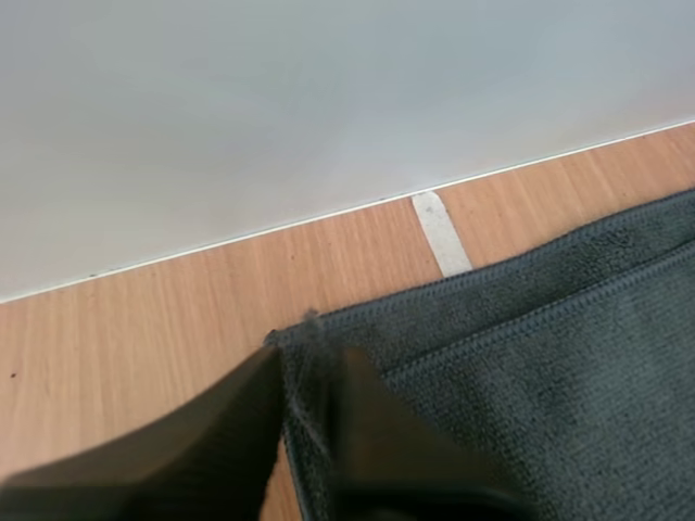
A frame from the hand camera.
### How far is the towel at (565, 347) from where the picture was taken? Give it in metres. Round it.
Somewhere near 0.14 m.

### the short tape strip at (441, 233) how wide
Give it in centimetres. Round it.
Close to 1 cm.

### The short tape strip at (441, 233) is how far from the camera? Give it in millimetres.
About 159 mm.

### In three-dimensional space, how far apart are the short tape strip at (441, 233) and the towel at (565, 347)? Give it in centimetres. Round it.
Just about 6 cm.

